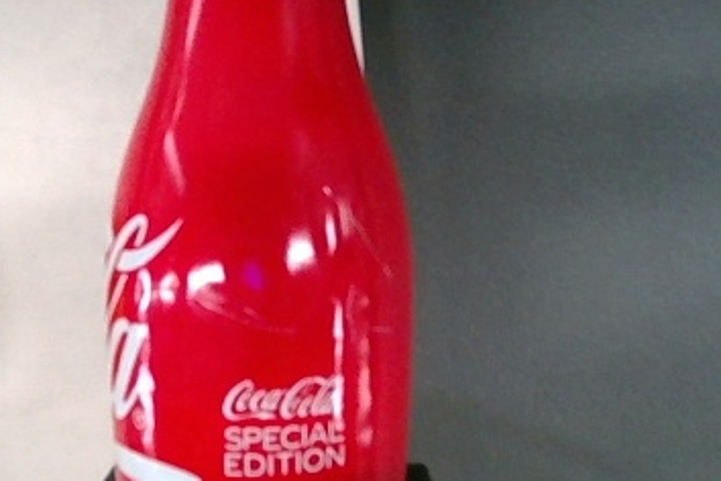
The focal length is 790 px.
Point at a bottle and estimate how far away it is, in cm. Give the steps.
Location: (261, 257)
Opposite edges: (115, 233), (408, 233)
Size in pixels = 408 − 115 = 293 px
Real size ≈ 4.3 cm
Depth = focal length × real size / size in pixels = 790 × 4.3 / 293 = 11.6 cm
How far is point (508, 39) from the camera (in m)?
0.209
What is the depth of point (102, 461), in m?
0.229
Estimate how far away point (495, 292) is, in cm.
22.1
